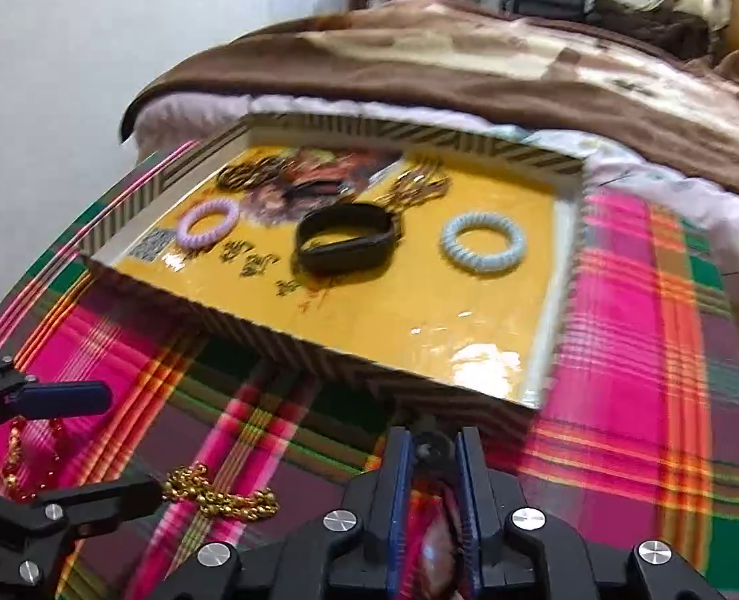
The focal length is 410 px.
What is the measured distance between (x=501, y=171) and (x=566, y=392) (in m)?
0.201

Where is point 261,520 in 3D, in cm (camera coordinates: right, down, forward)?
(-4.8, 9.0, 15.0)

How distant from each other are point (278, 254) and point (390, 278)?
3.04 inches

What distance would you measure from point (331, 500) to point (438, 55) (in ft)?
2.963

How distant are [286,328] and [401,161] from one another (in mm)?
190

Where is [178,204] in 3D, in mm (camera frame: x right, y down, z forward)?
(-172, -87, 334)

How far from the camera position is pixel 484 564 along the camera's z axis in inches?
2.40

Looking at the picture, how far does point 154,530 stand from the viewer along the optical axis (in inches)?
5.79

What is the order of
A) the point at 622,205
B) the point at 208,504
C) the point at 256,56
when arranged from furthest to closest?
the point at 256,56
the point at 622,205
the point at 208,504

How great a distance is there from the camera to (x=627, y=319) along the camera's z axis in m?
0.205

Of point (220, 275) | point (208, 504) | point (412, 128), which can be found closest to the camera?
point (208, 504)

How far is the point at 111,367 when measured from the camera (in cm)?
21.5

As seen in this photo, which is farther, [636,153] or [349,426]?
[636,153]

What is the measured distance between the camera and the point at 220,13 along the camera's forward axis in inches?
54.40

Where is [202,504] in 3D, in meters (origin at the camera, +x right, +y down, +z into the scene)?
(-0.077, 0.087, 0.155)

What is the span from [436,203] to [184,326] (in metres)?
0.188

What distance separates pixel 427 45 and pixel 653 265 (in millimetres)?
798

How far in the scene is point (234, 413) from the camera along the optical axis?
7.41 inches

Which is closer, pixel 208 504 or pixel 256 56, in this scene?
pixel 208 504

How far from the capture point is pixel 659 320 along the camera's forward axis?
0.201 meters

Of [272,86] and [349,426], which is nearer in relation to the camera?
[349,426]

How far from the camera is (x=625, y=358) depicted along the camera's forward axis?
0.613ft

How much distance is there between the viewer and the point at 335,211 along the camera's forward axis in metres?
0.265
